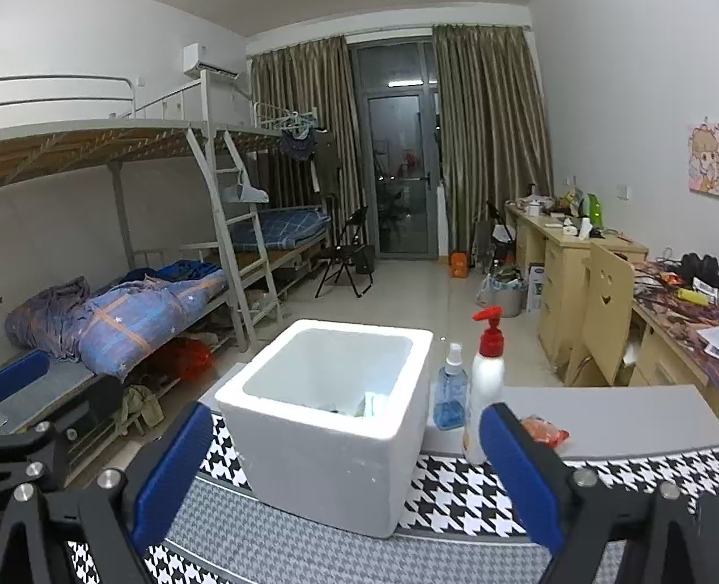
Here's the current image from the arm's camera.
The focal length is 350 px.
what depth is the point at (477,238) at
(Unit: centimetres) ~330.2 cm
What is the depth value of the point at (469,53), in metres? ~2.961 m
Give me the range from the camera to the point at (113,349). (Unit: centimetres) ~107.5 cm
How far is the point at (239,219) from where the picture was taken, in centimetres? ~198.1 cm
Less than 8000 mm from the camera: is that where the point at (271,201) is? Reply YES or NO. YES
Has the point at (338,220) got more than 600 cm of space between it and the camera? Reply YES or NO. NO
